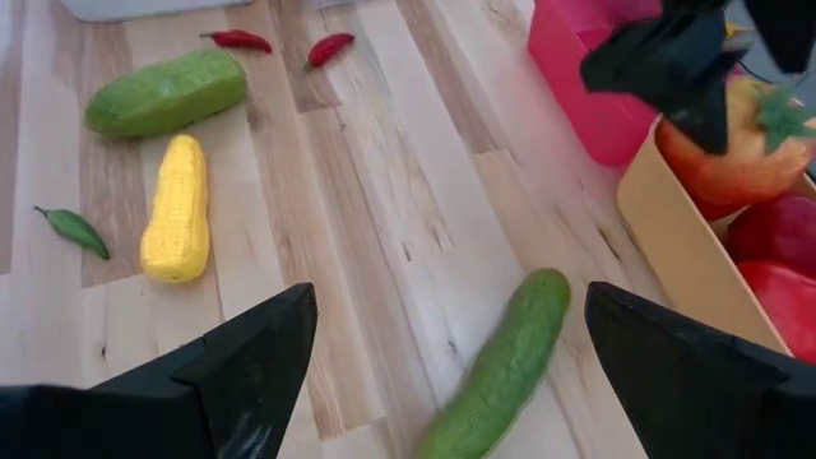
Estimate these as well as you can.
**Question:** Seen from the camera, in which direction would pushing the green cucumber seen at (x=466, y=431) sideways never bring it nearer to the red pepper seen at (x=783, y=287): left or right?
**Answer:** Left

**Question:** Stretching a string straight from the camera to each, which of the red chili seen at (x=333, y=43) or the green cucumber needs less string?
**Answer:** The green cucumber

**Question:** To stop the green cucumber from being pushed sideways into the red pepper seen at (x=783, y=287), which side of the green cucumber should a stopper go on, left or right, as the camera sees it?
**Answer:** Right

**Question:** If you set aside whichever of the green cucumber and the red chili seen at (x=333, y=43) is farther from the camera, is the green cucumber what remains?
**Answer:** Yes

**Question:** Viewing the camera frame through a mirror by mistake, on which side of the gripper would the red chili seen at (x=333, y=43) seem to be, right or left?
**Answer:** Right

